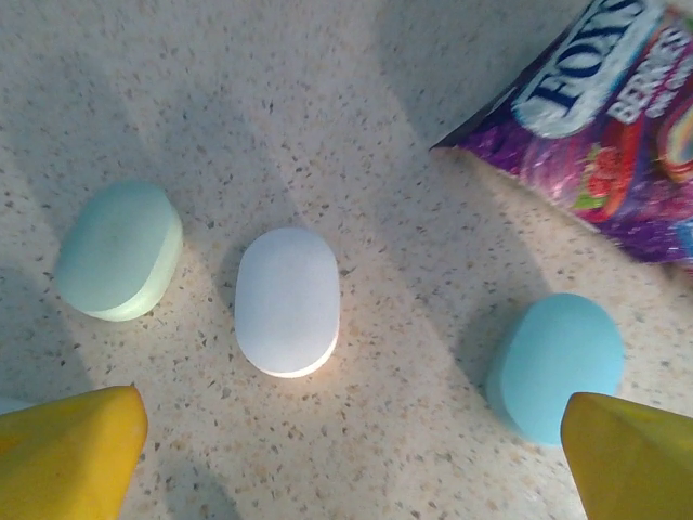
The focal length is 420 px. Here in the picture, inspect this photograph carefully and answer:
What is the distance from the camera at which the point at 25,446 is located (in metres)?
0.063

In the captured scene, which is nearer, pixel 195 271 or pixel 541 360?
pixel 541 360

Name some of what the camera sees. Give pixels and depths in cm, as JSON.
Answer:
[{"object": "white case", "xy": [287, 301], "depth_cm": 16.0}]

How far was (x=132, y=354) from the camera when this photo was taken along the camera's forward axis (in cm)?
17.8

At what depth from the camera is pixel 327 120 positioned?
22.3cm

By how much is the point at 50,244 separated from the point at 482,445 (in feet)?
0.694

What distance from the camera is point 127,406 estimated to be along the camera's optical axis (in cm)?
8.5

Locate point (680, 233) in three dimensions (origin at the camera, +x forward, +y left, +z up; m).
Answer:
(0.173, -0.139, 0.011)

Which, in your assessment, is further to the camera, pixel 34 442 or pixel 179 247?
pixel 179 247

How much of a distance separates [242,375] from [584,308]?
0.140m

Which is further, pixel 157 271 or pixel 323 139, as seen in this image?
pixel 323 139

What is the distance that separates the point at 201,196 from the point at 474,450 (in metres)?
0.166

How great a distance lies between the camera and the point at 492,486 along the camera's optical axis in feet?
0.532

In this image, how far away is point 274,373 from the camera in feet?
0.509

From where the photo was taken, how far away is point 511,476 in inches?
6.44

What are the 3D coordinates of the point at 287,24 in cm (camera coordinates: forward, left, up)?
(24.8, 3.5, 13.9)

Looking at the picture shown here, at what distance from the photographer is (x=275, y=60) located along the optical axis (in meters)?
0.238

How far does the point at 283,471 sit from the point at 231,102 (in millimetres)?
183
